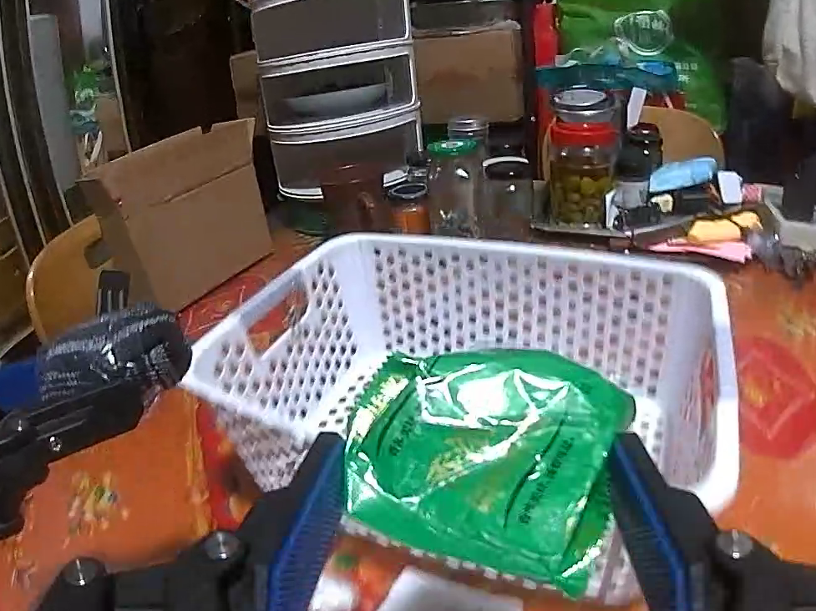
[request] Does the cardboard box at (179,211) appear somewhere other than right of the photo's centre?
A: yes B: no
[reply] A
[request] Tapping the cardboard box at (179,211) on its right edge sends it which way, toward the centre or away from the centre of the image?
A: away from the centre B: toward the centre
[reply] A
